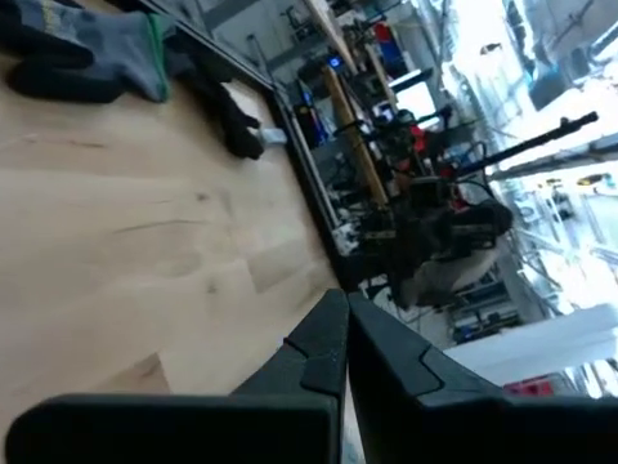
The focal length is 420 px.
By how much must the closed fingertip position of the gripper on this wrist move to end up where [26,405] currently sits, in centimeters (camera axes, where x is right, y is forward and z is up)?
(-14.0, 7.9, -6.0)

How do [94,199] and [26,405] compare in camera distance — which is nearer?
[26,405]

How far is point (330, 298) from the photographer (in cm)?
10.1

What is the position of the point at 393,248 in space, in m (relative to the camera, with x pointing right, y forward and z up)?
(0.125, 0.623, -0.024)

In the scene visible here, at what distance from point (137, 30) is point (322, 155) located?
2.034m

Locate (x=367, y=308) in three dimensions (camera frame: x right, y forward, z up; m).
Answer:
(0.013, 0.093, -0.017)

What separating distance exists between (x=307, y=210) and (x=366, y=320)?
630 millimetres

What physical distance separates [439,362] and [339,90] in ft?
7.910

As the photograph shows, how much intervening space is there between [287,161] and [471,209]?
314 millimetres

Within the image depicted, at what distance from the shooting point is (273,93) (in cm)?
77.2

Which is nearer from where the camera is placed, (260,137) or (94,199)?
(94,199)

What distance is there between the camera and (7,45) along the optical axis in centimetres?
25.1

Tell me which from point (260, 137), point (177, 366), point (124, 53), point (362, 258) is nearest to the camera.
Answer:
point (177, 366)

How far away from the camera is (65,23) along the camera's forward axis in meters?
0.289

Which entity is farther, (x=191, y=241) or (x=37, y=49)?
(x=191, y=241)

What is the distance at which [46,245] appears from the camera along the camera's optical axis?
232 mm

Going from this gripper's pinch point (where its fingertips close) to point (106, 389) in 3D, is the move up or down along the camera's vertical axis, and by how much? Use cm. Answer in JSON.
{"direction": "down", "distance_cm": 6.9}

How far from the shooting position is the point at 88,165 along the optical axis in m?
0.285

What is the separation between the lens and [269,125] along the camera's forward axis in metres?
0.729

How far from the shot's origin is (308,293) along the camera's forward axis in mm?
575

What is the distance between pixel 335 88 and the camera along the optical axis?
2328mm

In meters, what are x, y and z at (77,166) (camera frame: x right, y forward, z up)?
(-0.155, 0.276, 0.044)

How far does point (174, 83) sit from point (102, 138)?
168 millimetres

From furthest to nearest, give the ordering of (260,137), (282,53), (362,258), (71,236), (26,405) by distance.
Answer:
(282,53)
(362,258)
(260,137)
(71,236)
(26,405)

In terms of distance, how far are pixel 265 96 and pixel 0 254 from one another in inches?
24.49

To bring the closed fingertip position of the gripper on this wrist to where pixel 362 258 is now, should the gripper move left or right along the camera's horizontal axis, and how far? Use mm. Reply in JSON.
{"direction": "right", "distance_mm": 87}

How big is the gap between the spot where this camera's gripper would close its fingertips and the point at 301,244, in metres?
0.513
